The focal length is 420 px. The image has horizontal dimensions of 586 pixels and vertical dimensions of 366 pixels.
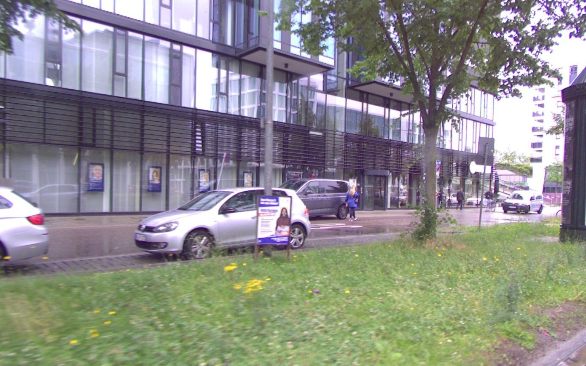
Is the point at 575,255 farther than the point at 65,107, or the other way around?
the point at 65,107

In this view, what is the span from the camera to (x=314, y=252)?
28.4 feet

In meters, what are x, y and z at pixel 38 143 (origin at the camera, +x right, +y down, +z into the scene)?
(-9.96, -1.49, 16.32)

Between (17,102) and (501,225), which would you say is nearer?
(501,225)

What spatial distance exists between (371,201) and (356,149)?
374 cm

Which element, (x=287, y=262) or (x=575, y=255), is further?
(x=575, y=255)

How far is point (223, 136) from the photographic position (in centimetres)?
2217

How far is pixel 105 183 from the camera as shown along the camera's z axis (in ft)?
59.6

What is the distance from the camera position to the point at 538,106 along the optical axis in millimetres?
80523

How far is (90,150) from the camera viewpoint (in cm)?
1789

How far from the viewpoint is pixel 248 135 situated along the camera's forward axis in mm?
23145

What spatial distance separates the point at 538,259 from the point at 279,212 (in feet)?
15.8

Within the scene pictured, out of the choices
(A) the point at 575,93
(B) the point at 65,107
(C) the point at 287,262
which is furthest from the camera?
(B) the point at 65,107

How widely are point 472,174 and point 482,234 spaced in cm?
2928

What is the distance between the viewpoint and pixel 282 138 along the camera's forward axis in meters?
24.7

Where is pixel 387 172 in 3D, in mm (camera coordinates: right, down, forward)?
(6533, -665, 29256)

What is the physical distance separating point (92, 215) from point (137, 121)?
14.8 ft

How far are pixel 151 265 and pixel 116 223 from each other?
9.09 meters

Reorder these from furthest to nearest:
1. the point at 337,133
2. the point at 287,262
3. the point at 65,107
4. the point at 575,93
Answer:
the point at 337,133 → the point at 65,107 → the point at 575,93 → the point at 287,262

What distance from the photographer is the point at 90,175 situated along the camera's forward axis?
17.7 m

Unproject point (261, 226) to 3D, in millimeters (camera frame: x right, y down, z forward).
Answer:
(-586, 769, 7630)

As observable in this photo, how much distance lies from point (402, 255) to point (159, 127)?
14.8 metres

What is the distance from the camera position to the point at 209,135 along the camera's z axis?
2079 centimetres
